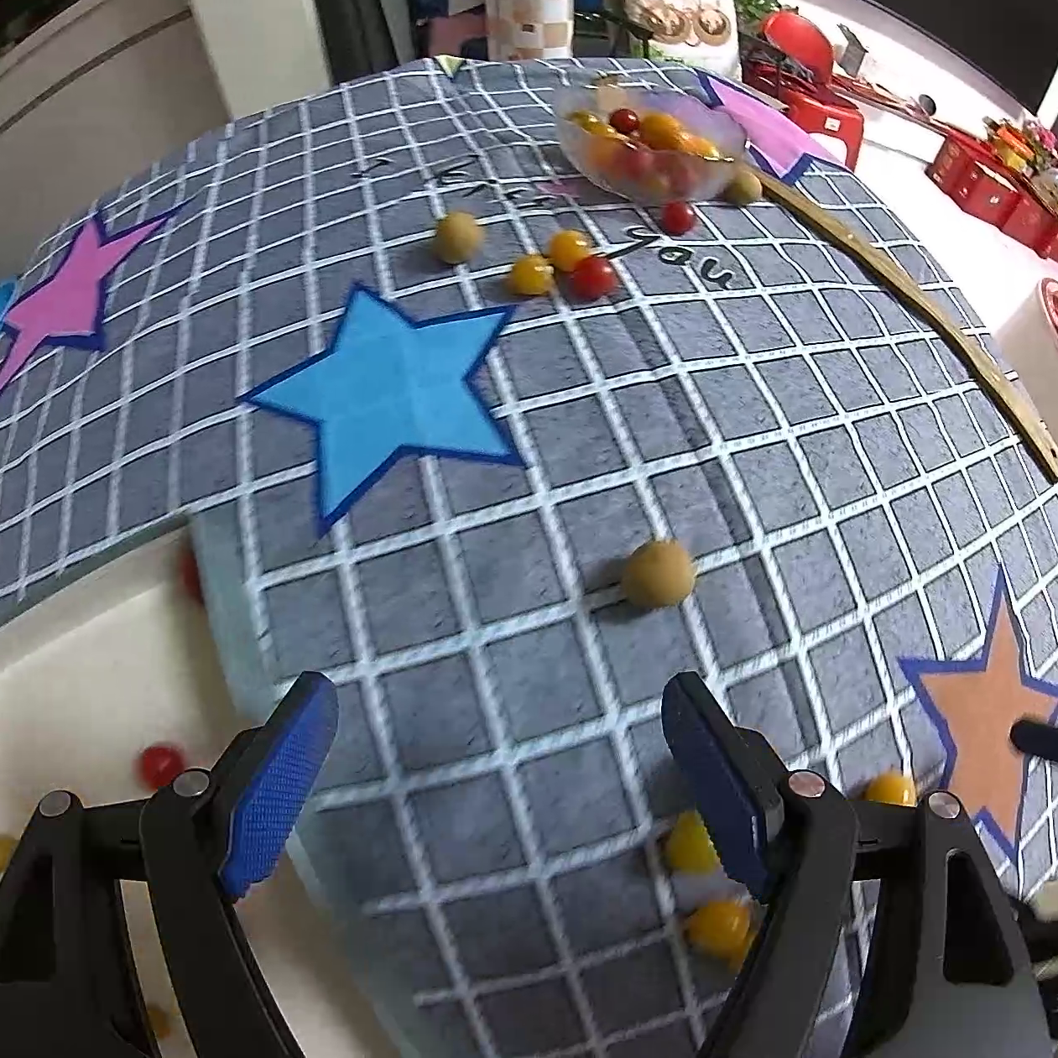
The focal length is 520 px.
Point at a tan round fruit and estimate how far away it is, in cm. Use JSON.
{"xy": [659, 570], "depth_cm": 16.6}
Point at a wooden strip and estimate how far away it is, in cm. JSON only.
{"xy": [872, 260], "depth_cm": 24.2}
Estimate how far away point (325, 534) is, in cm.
19.5
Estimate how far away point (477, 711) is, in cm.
17.2
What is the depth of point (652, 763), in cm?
16.3
